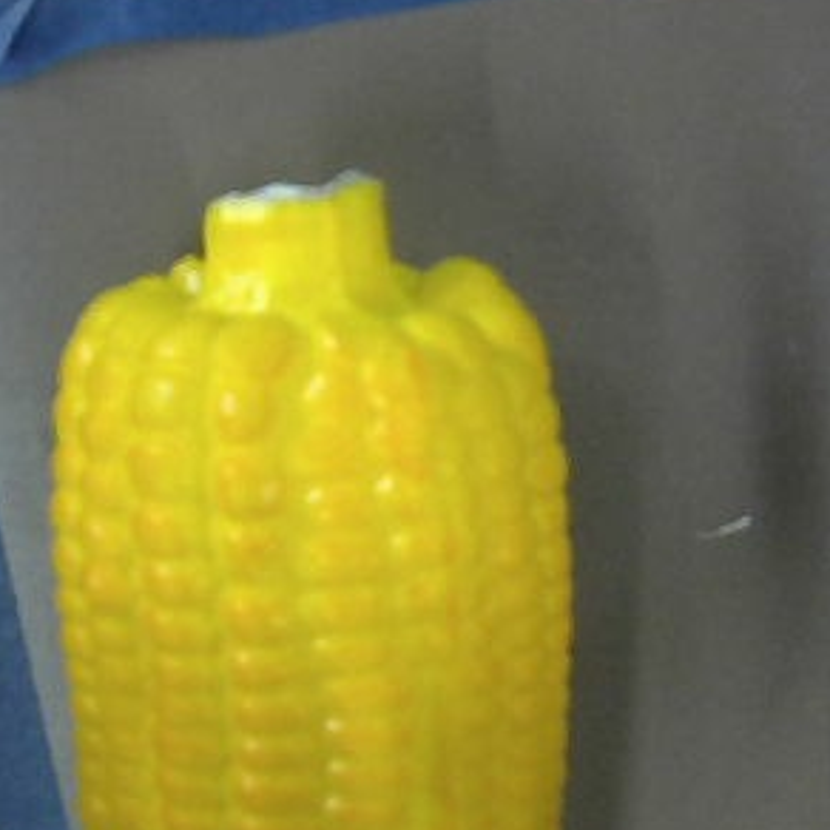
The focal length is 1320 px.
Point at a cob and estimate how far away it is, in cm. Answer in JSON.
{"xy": [311, 501], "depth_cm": 11.3}
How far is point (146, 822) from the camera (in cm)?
12.8
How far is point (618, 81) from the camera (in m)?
0.14
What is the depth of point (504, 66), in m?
0.14
